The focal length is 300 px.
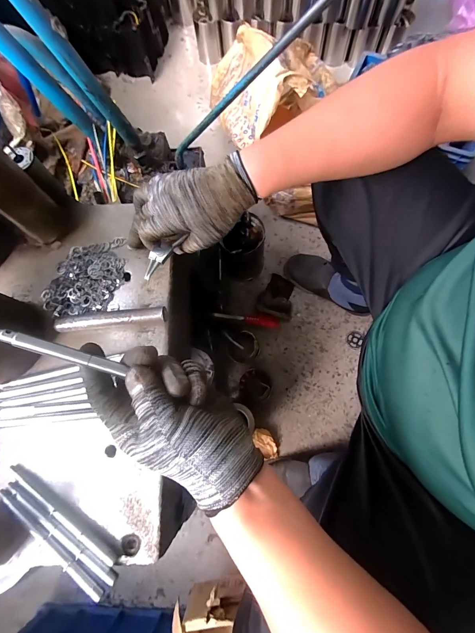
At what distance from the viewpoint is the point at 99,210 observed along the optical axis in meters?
0.46

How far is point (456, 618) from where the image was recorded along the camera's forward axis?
0.977 feet

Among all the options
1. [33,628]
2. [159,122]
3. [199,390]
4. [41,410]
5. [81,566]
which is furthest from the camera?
[159,122]

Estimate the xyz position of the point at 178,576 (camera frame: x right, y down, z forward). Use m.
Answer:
(-0.134, 0.607, 0.699)

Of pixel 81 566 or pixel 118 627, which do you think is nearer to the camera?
pixel 81 566

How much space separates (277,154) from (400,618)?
0.45 metres

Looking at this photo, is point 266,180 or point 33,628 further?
point 33,628

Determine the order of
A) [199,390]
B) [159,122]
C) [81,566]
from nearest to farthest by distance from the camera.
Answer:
[199,390] < [81,566] < [159,122]

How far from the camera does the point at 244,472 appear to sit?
0.24 metres

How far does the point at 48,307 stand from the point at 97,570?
0.32 metres

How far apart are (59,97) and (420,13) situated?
1.49 metres

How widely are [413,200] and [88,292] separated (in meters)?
0.45

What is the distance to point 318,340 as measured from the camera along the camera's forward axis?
818 millimetres

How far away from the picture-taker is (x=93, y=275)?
413mm

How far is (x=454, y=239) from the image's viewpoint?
40.3 centimetres

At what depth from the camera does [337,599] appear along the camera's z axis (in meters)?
0.22

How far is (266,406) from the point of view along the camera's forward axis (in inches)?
30.43

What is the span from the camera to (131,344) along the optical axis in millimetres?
396

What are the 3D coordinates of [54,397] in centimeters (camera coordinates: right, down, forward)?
(-22.4, 10.0, 37.8)

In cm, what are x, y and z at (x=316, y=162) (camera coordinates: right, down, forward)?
(9.3, -17.9, 34.7)

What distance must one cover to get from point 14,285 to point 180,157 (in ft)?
1.14

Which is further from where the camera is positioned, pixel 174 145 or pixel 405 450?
pixel 174 145

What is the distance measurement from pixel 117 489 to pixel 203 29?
4.530 ft
